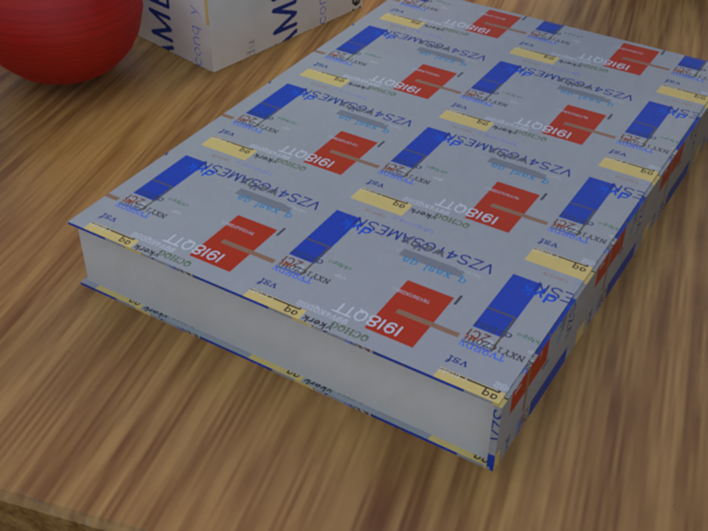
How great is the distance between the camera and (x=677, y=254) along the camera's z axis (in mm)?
330

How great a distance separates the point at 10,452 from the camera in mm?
261

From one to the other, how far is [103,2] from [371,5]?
14.6cm

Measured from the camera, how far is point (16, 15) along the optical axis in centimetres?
37.6

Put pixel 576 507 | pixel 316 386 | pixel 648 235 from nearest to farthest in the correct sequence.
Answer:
pixel 576 507 → pixel 316 386 → pixel 648 235

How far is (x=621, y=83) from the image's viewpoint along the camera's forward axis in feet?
1.217

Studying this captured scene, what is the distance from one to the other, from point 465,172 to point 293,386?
3.68 inches

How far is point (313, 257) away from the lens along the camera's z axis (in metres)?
0.287

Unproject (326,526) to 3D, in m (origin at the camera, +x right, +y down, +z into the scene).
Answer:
(-0.007, 0.064, 0.243)

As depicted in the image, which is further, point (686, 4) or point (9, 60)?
point (686, 4)

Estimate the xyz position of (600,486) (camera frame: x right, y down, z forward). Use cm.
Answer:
(6.2, 5.6, 25.3)

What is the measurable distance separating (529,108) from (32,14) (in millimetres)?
188

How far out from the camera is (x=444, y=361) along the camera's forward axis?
0.254 meters

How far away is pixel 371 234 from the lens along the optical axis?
0.971ft

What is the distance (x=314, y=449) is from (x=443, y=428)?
34 millimetres

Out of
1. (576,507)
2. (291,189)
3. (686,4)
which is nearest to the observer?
(576,507)

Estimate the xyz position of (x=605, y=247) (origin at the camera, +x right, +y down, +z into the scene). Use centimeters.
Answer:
(7.3, -0.5, 29.2)

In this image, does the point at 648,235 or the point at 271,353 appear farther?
the point at 648,235

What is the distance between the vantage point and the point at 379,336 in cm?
26.1

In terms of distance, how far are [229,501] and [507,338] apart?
82mm

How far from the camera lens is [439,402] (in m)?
0.257

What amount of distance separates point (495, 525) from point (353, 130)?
0.152 metres
